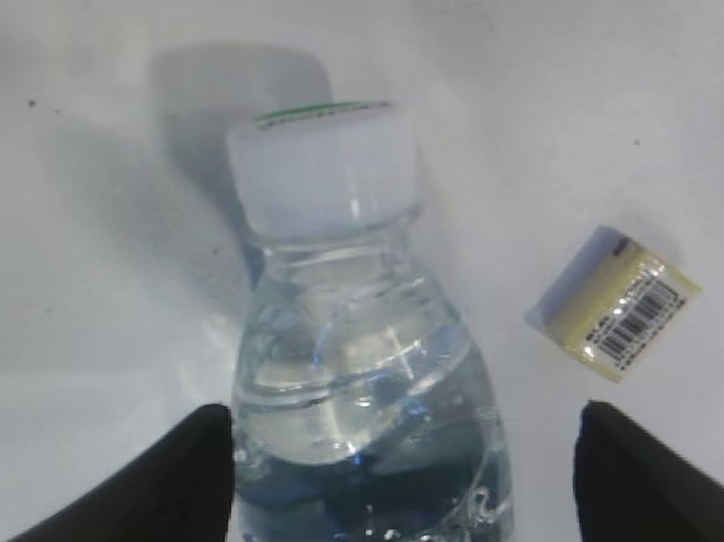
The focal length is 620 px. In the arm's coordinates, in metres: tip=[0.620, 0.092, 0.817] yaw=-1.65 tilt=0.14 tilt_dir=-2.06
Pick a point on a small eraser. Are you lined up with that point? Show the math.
Small eraser: at (612, 320)
Going straight down, the gripper lands at: (406, 448)
Error right in the picture: about 0.055 m
Error up in the picture: about 0.007 m
Picture right, in the arm's axes = (cos(yaw), sin(yaw)) = (cos(-1.65), sin(-1.65)) = (-0.079, -0.997)
Picture up, in the arm's axes = (-sin(yaw), cos(yaw)) = (0.997, -0.079)
Move = error right * picture right + error up * picture up = 0.055 * (-0.079, -0.997) + 0.007 * (0.997, -0.079) = (0.003, -0.055) m
New position = tip + move = (0.620, 0.092) + (0.003, -0.055) = (0.623, 0.037) m
Distance to move = sqrt(0.003^2 + (-0.055)^2) = 0.055 m
Lined up (within 0.02 m)? 0.055 >= 0.02, so no
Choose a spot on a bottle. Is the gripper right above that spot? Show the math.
Bottle: at (375, 494)
Going straight down, the gripper lands at: (406, 448)
Error right in the picture: about -0.007 m
Error up in the picture: about -0.005 m
Picture right, in the arm's axes = (cos(yaw), sin(yaw)) = (cos(-1.65), sin(-1.65)) = (-0.079, -0.997)
Picture up, in the arm's axes = (-sin(yaw), cos(yaw)) = (0.997, -0.079)
Move = error right * picture right + error up * picture up = -0.007 * (-0.079, -0.997) + (-0.005) * (0.997, -0.079) = (-0.004, 0.007) m
New position = tip + move = (0.620, 0.092) + (-0.004, 0.007) = (0.616, 0.099) m
Distance to move = sqrt((-0.004)^2 + 0.007^2) = 0.008 m
Lined up (within 0.02 m)? 0.008 < 0.02, so yes
